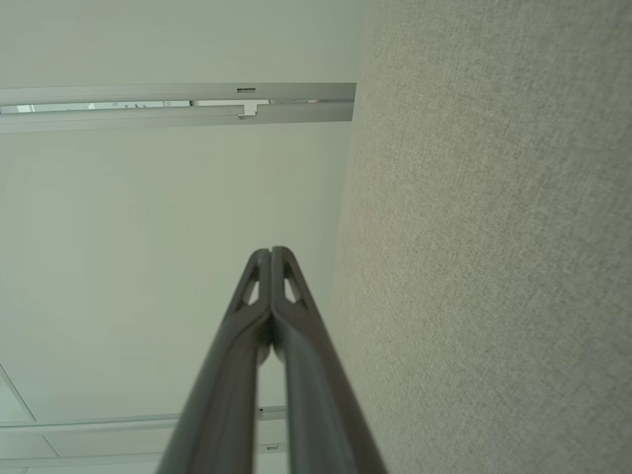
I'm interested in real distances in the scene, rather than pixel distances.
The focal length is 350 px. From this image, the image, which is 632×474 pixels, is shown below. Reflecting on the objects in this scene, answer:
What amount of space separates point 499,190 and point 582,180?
4.2cm

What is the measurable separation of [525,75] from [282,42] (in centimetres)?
52.5

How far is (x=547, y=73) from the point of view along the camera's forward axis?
160 mm

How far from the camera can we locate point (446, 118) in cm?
22.9

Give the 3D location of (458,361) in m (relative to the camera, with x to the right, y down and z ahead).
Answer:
(0.086, 0.076, 0.232)

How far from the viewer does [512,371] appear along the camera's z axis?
0.629 ft

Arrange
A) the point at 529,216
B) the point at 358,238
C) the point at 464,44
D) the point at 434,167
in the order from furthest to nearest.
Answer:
the point at 358,238 → the point at 434,167 → the point at 464,44 → the point at 529,216

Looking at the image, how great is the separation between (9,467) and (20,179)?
110.6 centimetres

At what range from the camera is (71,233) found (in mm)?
683

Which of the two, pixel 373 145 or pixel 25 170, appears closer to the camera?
pixel 373 145

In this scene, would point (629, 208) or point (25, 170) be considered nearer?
point (629, 208)

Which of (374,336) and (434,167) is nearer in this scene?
(434,167)

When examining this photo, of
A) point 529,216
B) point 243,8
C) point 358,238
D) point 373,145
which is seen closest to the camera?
point 529,216

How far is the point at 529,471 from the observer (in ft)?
0.613

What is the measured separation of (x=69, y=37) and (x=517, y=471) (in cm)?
74.3

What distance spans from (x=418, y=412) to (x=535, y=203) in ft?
0.613

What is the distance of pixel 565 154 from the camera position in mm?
155

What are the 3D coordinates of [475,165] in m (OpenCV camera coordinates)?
(0.085, -0.039, 0.205)

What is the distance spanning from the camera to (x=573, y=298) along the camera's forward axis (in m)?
0.158

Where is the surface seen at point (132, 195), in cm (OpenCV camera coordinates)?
(-37.4, -8.5, 67.6)

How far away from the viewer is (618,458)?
146 mm

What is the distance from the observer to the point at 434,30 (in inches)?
9.33

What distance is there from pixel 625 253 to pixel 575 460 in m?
0.092
